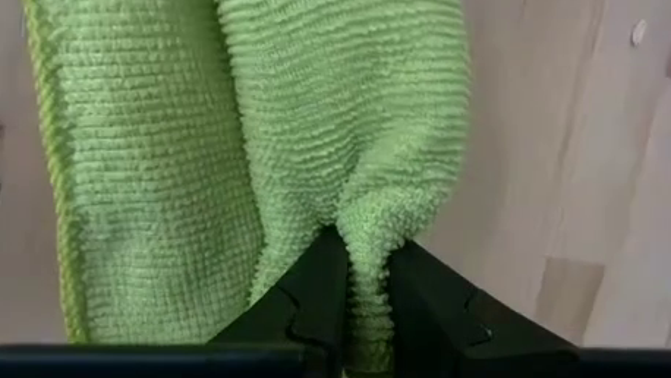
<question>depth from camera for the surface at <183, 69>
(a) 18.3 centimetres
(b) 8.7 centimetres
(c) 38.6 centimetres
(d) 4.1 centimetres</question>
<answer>(b)</answer>
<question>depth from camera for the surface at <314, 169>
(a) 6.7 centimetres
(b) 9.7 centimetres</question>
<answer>(b)</answer>
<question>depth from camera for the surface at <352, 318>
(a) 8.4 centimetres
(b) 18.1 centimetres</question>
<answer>(a)</answer>
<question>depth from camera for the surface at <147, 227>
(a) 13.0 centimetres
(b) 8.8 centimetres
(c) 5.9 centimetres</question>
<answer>(b)</answer>
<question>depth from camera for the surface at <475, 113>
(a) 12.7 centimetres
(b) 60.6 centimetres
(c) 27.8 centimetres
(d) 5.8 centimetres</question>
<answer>(a)</answer>
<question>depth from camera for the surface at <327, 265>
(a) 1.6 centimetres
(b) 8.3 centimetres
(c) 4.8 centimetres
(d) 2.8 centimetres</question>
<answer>(b)</answer>
